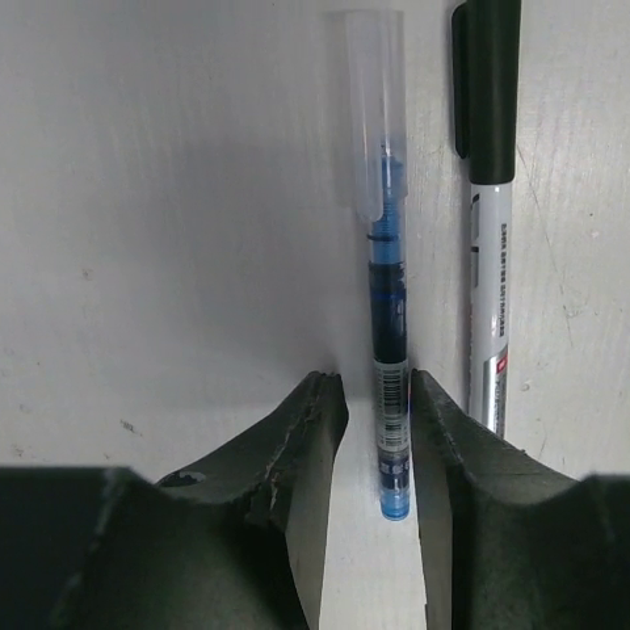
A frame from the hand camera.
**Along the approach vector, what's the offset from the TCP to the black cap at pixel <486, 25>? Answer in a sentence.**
Counting only the direction the gripper points, the black cap at pixel <486, 25> is ahead of the jaw tips by 36 millimeters.

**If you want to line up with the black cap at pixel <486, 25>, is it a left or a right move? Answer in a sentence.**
To center on the black cap at pixel <486, 25>, the arm must translate right.

